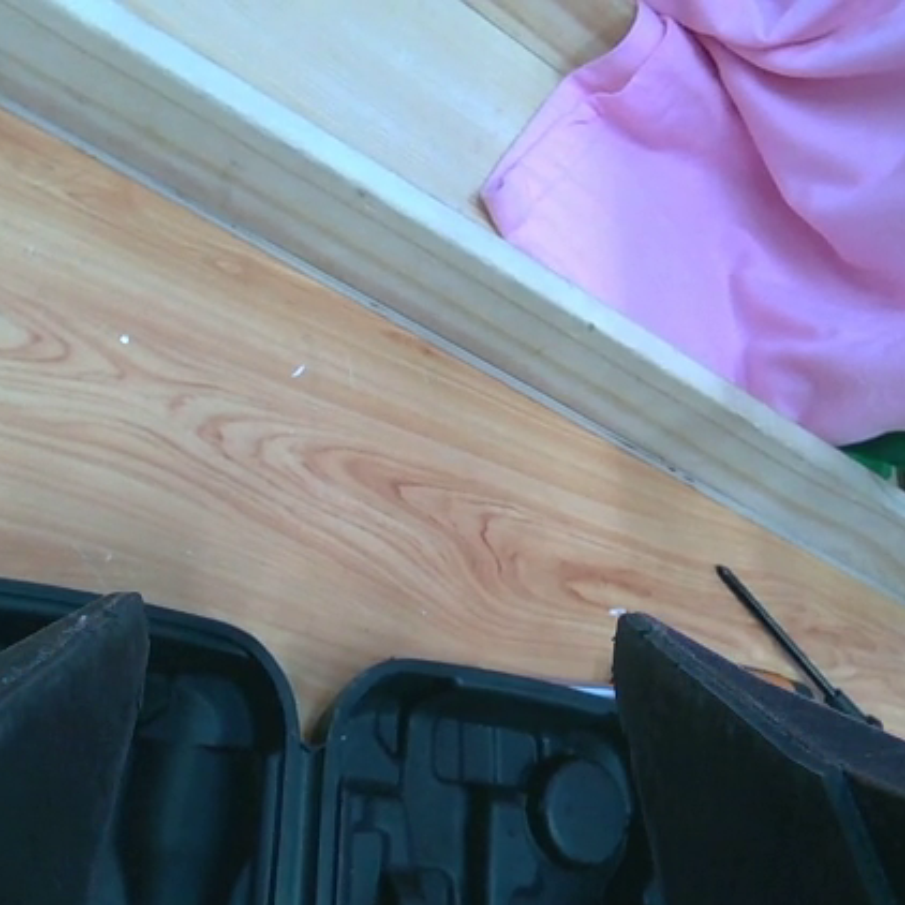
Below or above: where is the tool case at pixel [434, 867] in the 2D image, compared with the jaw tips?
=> below
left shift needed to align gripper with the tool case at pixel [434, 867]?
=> no
